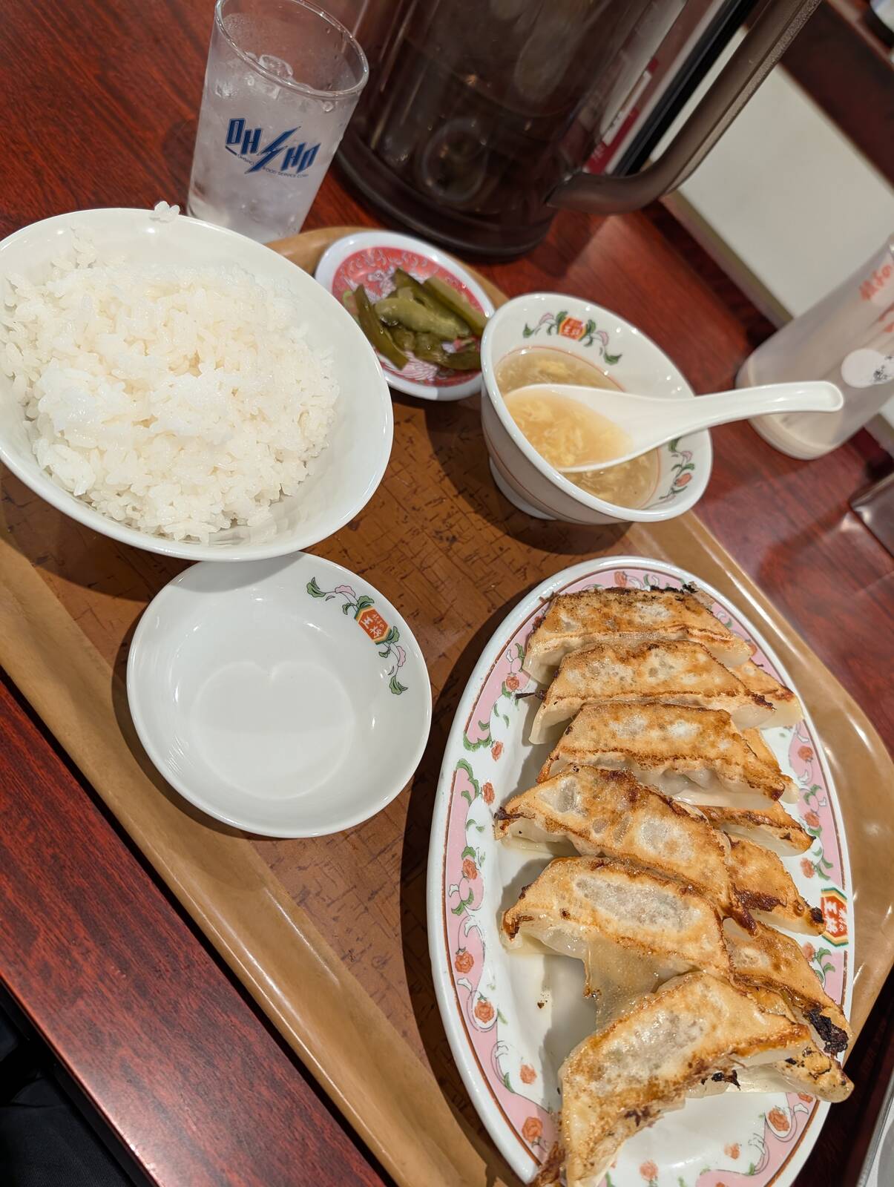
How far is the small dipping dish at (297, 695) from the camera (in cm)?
27.0
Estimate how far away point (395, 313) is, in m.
0.37
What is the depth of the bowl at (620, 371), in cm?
36.9
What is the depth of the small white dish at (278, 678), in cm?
27.0
